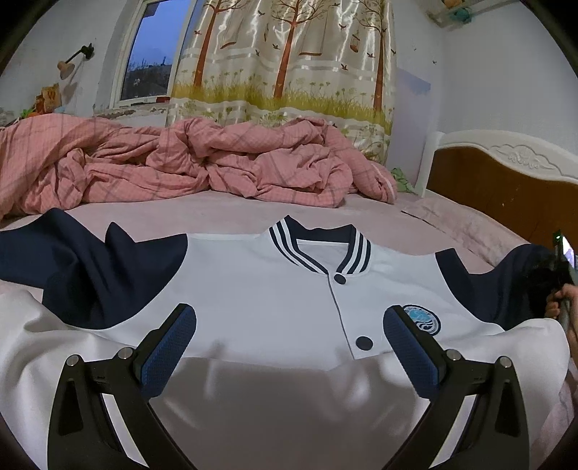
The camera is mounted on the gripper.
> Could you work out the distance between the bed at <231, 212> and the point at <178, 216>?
Around 11.5 cm
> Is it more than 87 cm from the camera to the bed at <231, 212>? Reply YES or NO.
NO
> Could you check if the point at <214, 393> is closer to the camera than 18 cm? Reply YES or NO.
YES
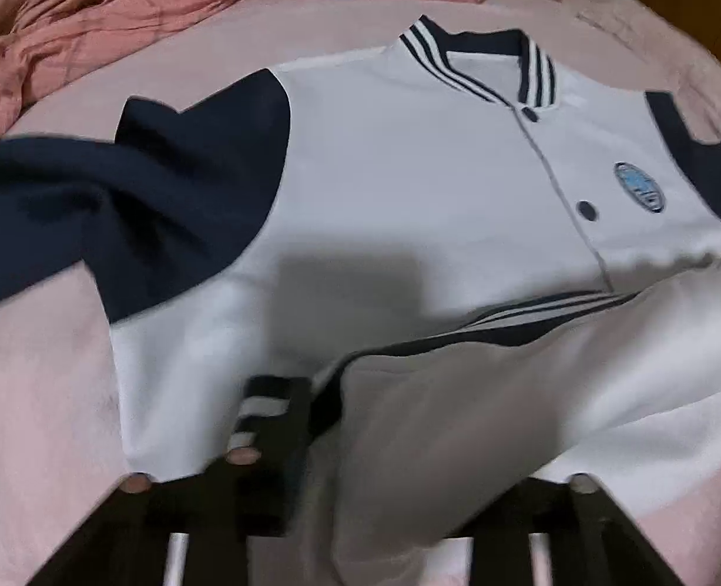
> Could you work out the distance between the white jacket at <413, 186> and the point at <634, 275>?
Around 16.7 cm
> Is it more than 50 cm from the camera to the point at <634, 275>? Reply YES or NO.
NO
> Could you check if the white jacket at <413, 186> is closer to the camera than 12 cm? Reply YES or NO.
NO
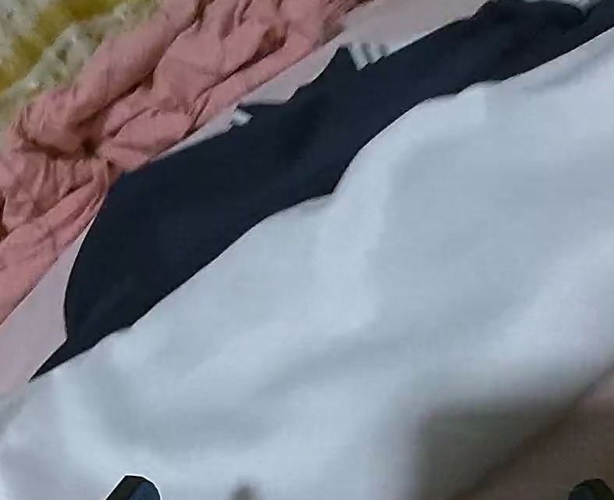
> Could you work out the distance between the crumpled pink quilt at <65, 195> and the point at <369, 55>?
Around 50.2 cm
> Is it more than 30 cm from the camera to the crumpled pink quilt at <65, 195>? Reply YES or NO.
YES
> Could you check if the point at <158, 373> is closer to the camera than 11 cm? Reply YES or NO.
NO
